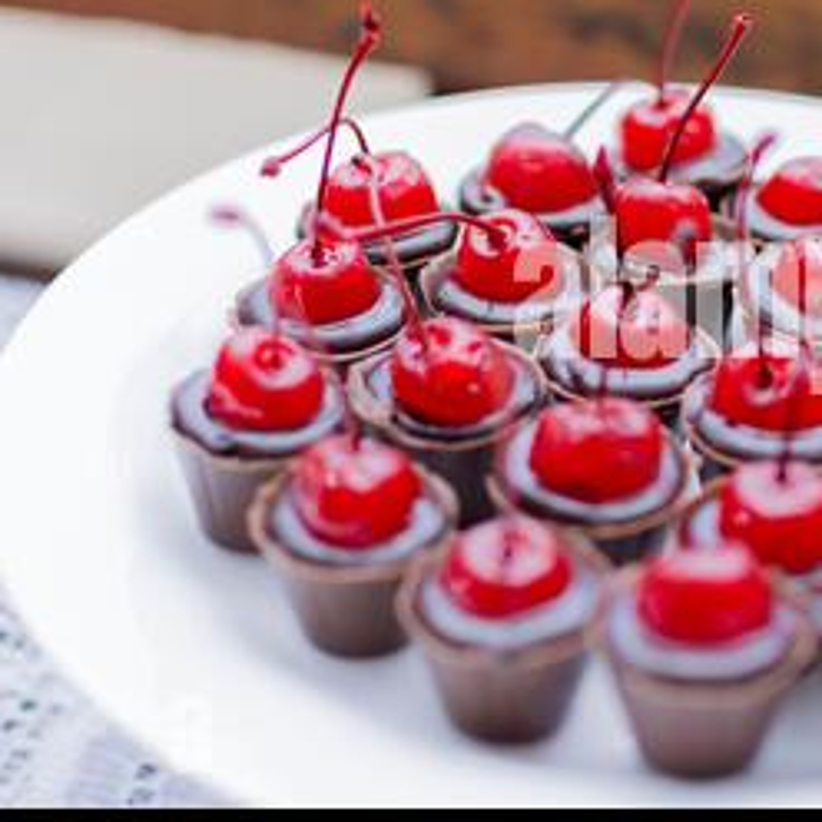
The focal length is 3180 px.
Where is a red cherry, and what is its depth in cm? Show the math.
Pixel: (704, 594)
Endpoints: (638, 598), (770, 594)
Size in the image = √((770 - 638)² + (598 - 594)²) = 132 px
Actual size ≈ 2.0 cm
Depth = focal length · actual size / size in the image = 3180 · 2.0 / 132 = 48.2 cm
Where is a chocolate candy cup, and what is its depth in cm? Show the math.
Pixel: (498, 674)
Endpoints: (399, 618), (571, 697)
Size in the image = √((571 - 399)² + (697 - 618)²) = 189 px
Actual size ≈ 3.0 cm
Depth = focal length · actual size / size in the image = 3180 · 3.0 / 189 = 50.5 cm
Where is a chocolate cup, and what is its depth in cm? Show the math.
Pixel: (704, 704)
Endpoints: (624, 704), (783, 697)
Size in the image = √((783 - 624)² + (704 - 697)²) = 159 px
Actual size ≈ 2.5 cm
Depth = focal length · actual size / size in the image = 3180 · 2.5 / 159 = 50.0 cm
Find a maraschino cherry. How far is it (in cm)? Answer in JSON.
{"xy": [671, 104], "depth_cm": 62.7}
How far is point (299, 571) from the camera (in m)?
0.52
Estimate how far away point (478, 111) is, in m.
0.66
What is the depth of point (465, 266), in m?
0.59
